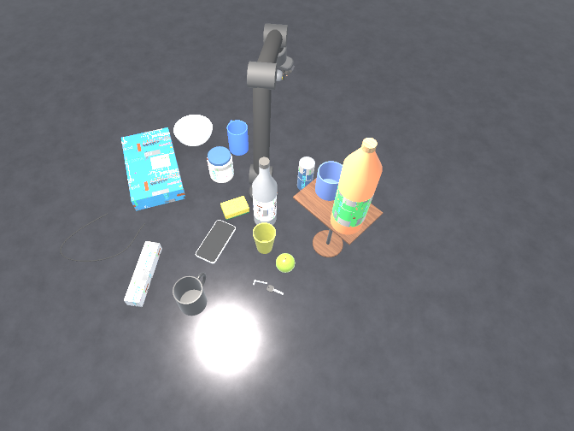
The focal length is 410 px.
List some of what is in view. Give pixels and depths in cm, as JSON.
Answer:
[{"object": "mug", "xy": [329, 175], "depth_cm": 119.2}, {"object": "can", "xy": [305, 172], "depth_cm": 137.4}, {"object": "bowl", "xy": [193, 130], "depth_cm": 160.1}, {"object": "sponge", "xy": [235, 208], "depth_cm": 138.5}]

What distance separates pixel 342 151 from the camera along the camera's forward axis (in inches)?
62.02

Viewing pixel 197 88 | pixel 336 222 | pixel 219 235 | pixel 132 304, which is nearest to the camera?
pixel 336 222

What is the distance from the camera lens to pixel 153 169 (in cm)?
142.4

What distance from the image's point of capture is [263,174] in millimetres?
1175

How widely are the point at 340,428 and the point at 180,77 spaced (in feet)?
4.834

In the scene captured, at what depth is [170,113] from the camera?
165.5cm

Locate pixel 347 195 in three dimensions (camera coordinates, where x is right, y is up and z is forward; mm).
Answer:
(141, 48, 974)

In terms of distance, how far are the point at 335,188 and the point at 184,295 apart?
55.5 centimetres

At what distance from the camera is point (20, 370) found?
3.643 feet

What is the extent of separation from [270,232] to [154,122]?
0.712 m

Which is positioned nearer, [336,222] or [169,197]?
[336,222]

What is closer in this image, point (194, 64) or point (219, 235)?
point (219, 235)

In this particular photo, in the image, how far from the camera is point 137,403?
108.1cm

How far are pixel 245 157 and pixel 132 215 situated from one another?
17.95 inches

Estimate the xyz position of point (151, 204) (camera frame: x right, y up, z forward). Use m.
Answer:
(-0.466, 0.038, 1.400)

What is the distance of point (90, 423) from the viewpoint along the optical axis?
1.050 meters

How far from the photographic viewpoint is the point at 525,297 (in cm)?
128.8
